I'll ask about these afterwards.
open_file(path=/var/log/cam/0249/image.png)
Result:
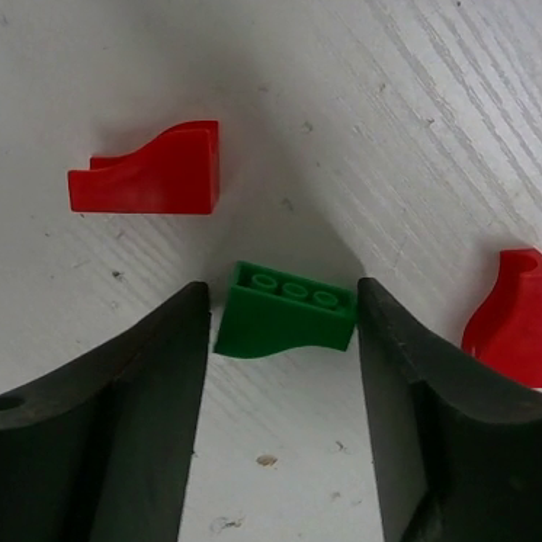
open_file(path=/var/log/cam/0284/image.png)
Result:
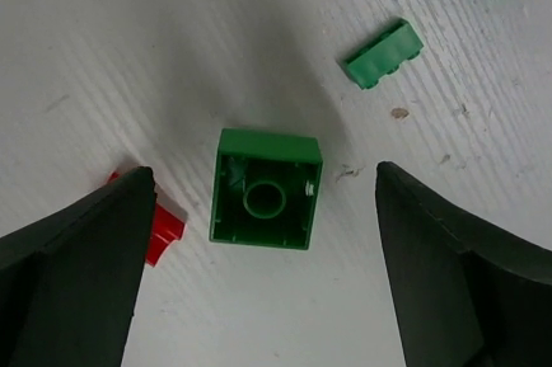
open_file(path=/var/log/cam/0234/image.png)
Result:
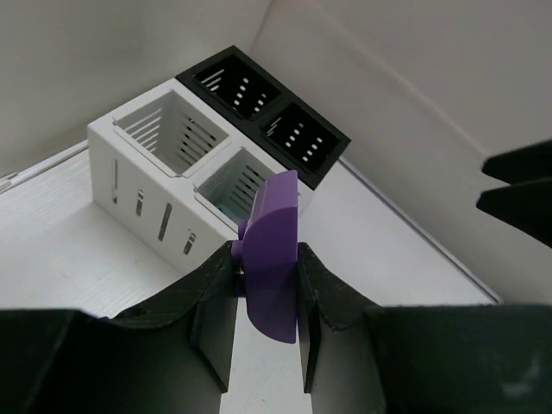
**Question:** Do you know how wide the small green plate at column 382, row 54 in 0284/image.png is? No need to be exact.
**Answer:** It's about 1 centimeter across.

